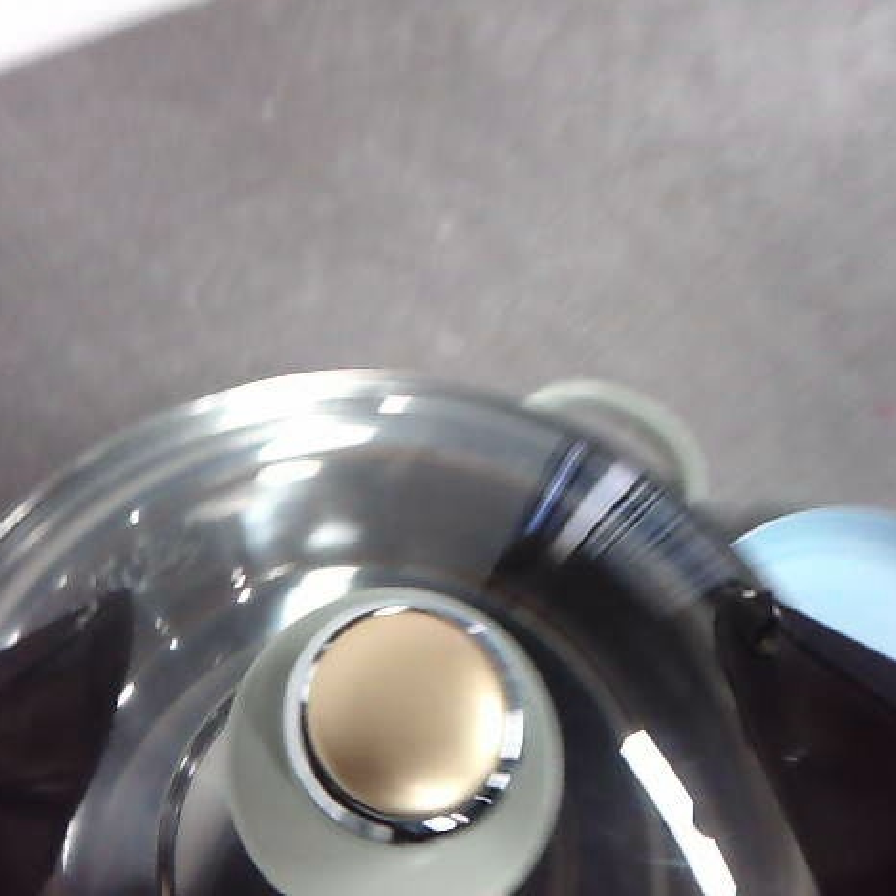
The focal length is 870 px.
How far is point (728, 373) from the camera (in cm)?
48.5
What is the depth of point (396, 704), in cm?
17.0
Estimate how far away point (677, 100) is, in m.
0.624
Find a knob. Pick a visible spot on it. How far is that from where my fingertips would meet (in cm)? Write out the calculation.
Where the fingertips would meet: at (428, 613), depth ≈ 13.3 cm
Knob: at (398, 742), depth ≈ 16.7 cm
Forward = object depth − fingertip depth = 16.7 − 13.3 = 3.4 cm
Right of the fingertips ≈ -0.6 cm
Down from the fingertips ≈ 3.2 cm
Total distance = √(forward² + right² + down²) = √(3.4² + (-0.6)² + 3.2²) = 4.7 cm
